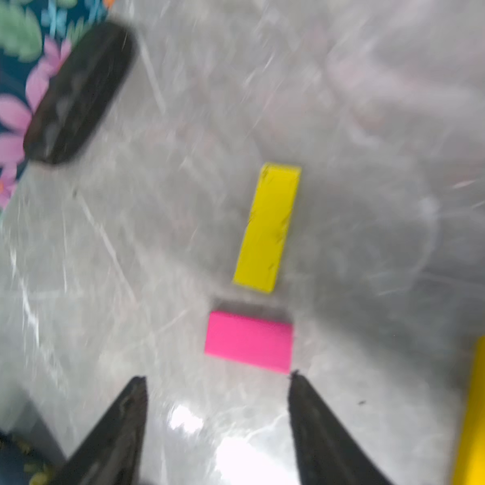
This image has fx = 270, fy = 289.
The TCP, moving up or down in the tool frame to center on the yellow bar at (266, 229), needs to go 4 mm up.
